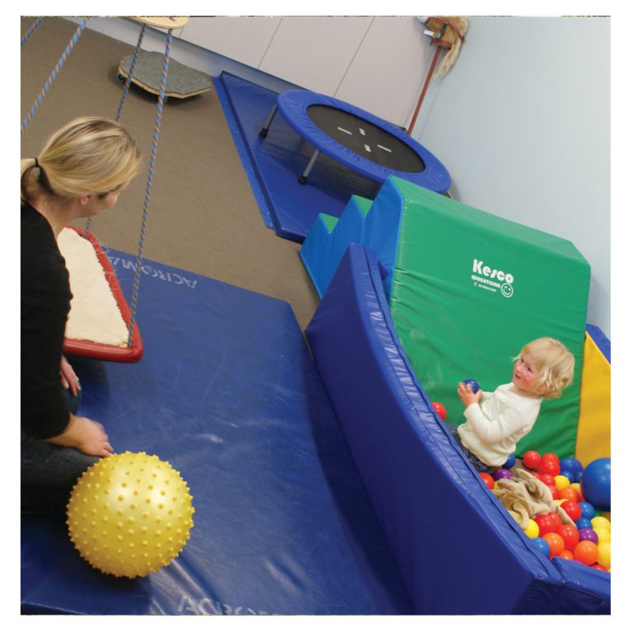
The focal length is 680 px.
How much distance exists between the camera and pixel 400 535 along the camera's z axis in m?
2.42

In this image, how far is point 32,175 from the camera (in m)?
1.68

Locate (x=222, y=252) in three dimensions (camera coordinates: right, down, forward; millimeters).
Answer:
(-536, -366, 3871)

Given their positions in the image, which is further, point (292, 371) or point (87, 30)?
point (87, 30)

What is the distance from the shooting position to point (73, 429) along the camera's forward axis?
71.7 inches

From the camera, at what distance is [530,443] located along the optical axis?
133 inches

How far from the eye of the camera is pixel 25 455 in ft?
6.05

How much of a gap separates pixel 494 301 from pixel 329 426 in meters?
1.18

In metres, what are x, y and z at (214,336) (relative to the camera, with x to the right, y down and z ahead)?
(-0.46, 0.09, 3.08)

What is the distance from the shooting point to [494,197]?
5.24m

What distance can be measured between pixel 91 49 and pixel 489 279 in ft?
13.0

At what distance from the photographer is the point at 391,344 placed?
272 cm

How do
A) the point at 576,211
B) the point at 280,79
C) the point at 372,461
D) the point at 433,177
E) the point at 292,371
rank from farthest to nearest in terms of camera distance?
1. the point at 280,79
2. the point at 433,177
3. the point at 576,211
4. the point at 292,371
5. the point at 372,461

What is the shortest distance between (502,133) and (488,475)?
3334 millimetres

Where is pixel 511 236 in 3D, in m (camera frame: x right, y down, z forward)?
(1.04, -0.43, 3.60)

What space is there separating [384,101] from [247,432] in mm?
5074

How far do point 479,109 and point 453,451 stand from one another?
4.24 metres

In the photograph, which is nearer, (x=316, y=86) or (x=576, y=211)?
(x=576, y=211)

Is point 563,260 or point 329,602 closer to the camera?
point 329,602

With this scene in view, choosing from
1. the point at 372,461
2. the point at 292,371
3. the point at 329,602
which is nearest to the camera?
the point at 329,602

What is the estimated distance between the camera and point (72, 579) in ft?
6.13

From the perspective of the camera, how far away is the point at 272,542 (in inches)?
90.0

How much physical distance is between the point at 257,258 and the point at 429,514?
2144 millimetres
